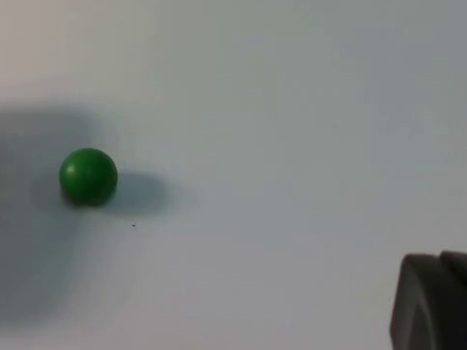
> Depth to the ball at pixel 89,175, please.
44.3 centimeters
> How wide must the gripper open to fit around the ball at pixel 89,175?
4.4 centimeters
